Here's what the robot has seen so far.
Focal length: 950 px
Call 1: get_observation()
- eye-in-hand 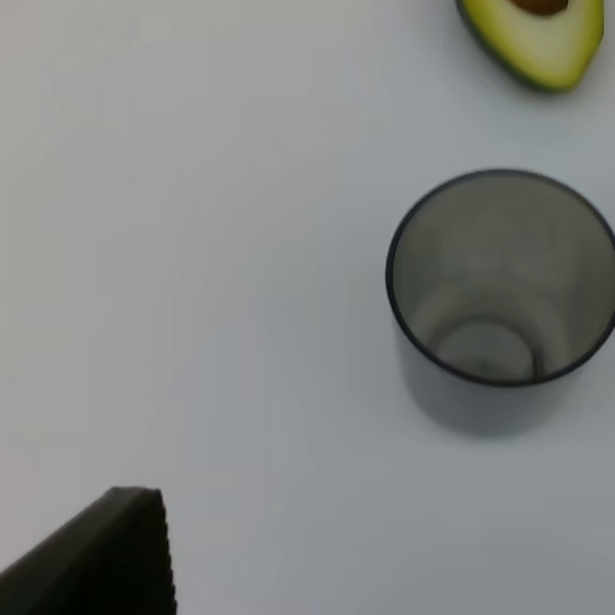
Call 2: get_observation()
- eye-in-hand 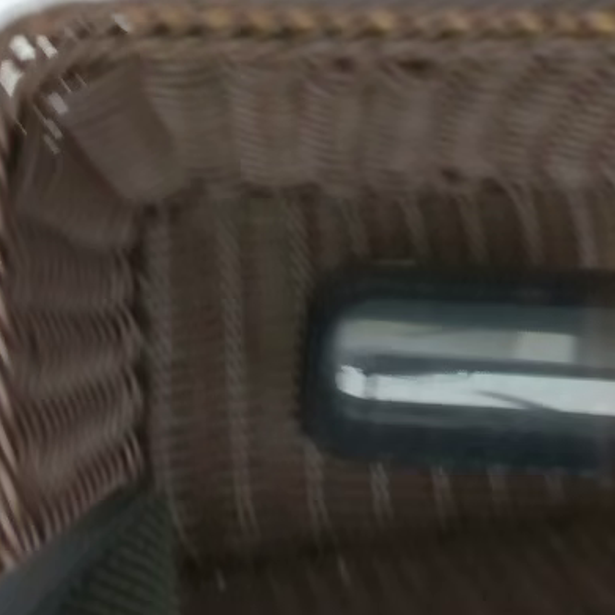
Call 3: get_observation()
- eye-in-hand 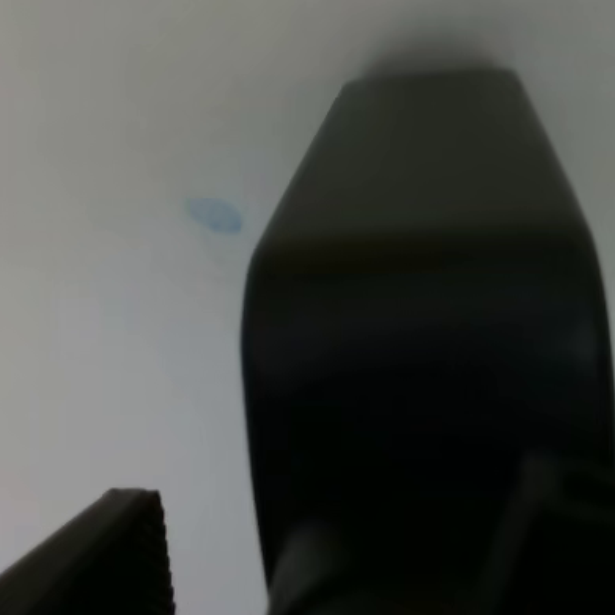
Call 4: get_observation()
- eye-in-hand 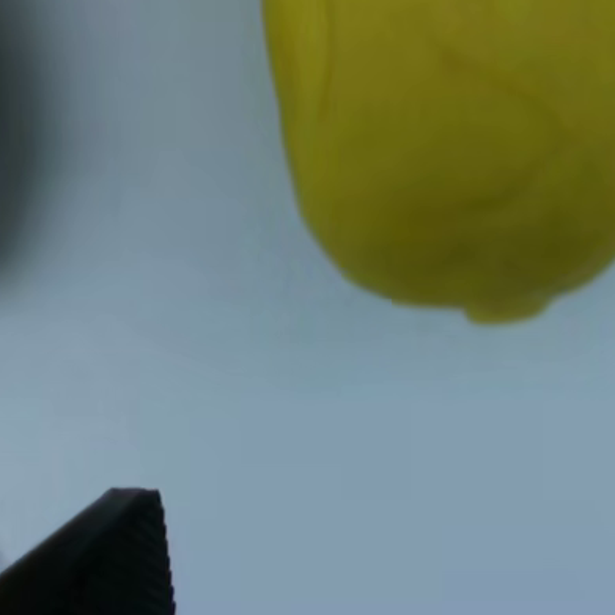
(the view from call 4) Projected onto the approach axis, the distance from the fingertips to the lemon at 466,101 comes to three centimetres.
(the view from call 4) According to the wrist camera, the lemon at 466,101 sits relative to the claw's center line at five centimetres up.
